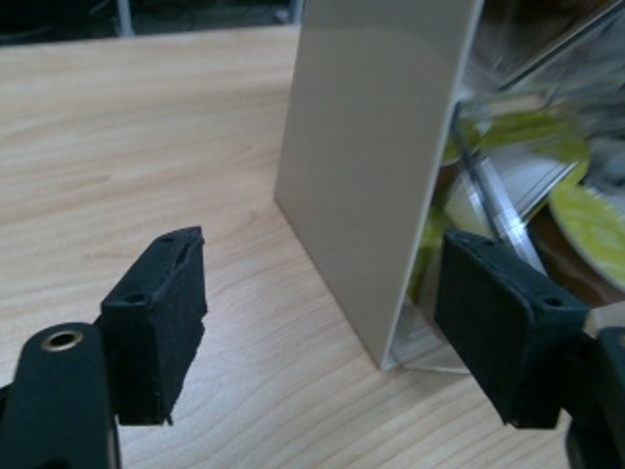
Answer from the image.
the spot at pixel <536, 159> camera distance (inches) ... 7
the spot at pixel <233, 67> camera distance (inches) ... 14
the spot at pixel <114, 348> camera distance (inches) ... 3
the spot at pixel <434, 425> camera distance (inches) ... 8
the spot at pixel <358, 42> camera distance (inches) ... 6
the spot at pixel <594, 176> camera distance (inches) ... 9
